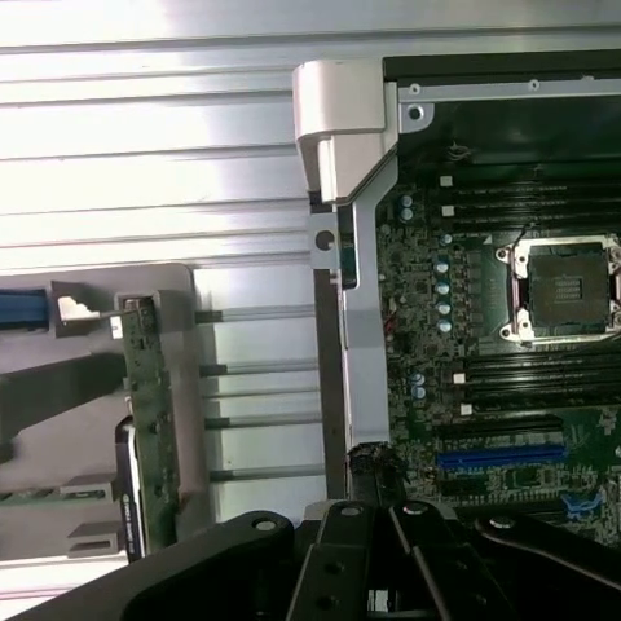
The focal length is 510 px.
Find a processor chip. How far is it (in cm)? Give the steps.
Location: (568, 285)
Edges: (529, 286), (608, 284)
Size in pixels = √((608 − 529)² + (286 − 284)²) = 79 px
Real size ≈ 5.7 cm
Distance from the camera = focal length × real size ÷ size in pixels = 510 × 5.7 ÷ 79 = 36.8 cm
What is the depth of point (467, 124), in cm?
24.9
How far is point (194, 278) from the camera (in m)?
0.374
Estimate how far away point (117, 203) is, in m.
0.370
